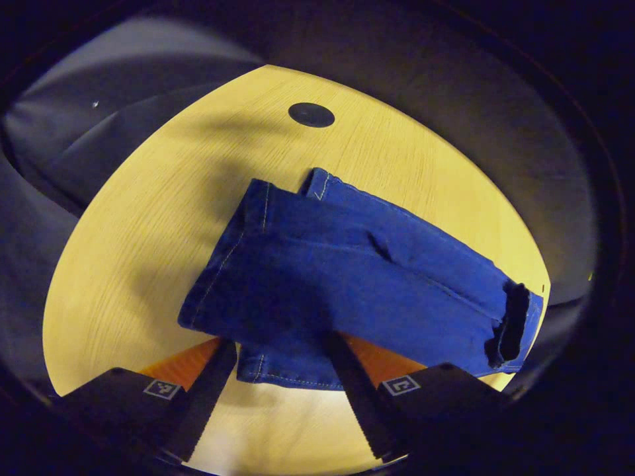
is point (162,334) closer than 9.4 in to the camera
yes

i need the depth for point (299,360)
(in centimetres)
About 13.2 cm from the camera.

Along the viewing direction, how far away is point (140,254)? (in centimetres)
That's 12.4 cm.

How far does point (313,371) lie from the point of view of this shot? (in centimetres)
Its depth is about 13.2 cm.

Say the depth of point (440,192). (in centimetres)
Around 23.8 cm.

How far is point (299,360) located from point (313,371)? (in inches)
0.6 in or so.

